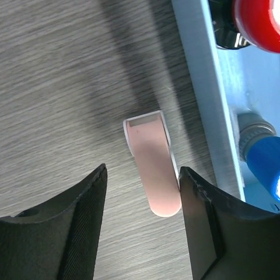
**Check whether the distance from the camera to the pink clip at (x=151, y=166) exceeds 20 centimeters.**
no

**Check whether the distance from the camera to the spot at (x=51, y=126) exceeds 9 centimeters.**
yes

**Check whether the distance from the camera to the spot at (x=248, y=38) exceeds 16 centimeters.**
no

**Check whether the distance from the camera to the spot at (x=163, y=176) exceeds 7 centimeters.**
yes

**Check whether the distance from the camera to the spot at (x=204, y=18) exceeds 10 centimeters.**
no

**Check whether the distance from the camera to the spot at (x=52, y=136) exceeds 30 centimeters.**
no

